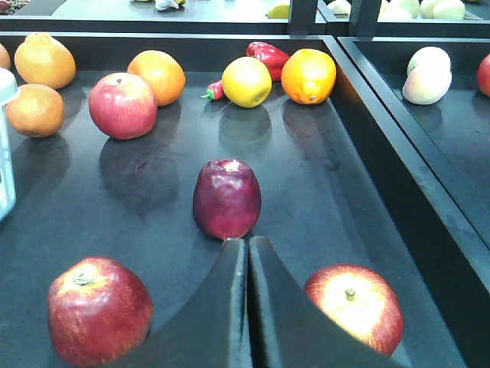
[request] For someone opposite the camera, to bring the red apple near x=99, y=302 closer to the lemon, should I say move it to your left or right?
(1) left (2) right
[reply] (1) left
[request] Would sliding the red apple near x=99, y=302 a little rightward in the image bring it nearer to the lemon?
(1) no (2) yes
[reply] (2) yes
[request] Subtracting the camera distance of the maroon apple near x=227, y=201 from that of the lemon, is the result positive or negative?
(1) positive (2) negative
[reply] (1) positive
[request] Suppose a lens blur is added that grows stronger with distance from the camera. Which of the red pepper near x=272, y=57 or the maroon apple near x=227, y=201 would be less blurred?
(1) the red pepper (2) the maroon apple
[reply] (2) the maroon apple
